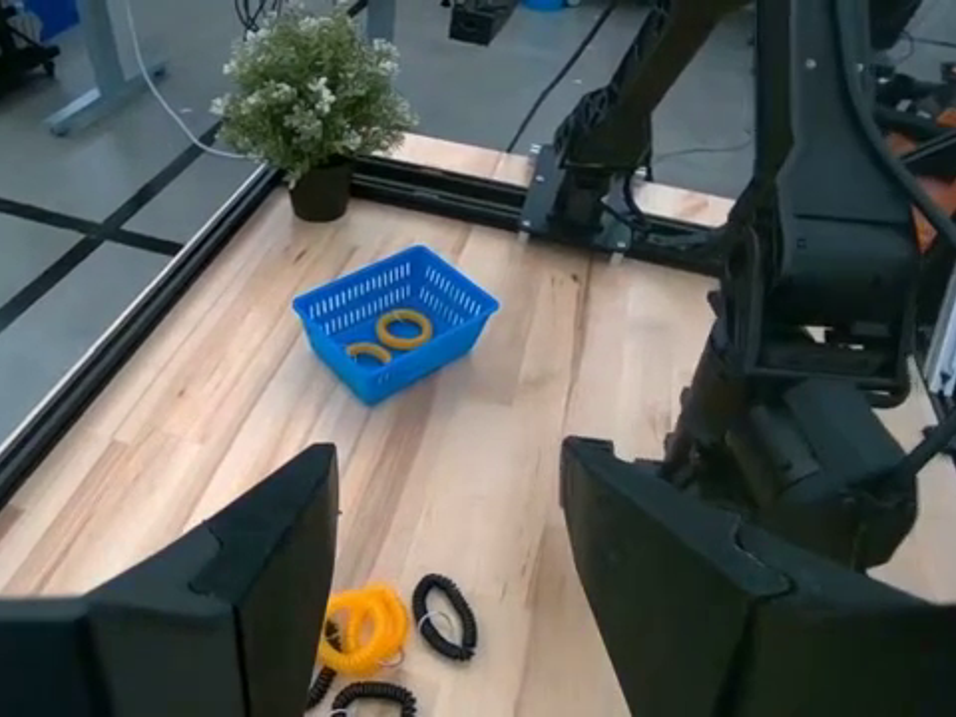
Operator: How long is the black spring keychain near (455, 650) please?
Robot: Best guess, 5.9 cm.
Operator: I'm curious how wide the black spring keychain near (455, 650) is.
Robot: About 3.7 cm across.
Operator: Give the depth of the potted plant relative to the camera.
Robot: The potted plant sits about 61.6 cm away.
Operator: Order the blue basket near (411, 279) and the black spring keychain near (455, 650) by distance to the camera: which is closest?
Robot: The closer one is the black spring keychain.
Operator: Can you estimate how far the potted plant near (313, 110) is from the blue basket near (411, 279)?
Robot: Approximately 18.7 cm.
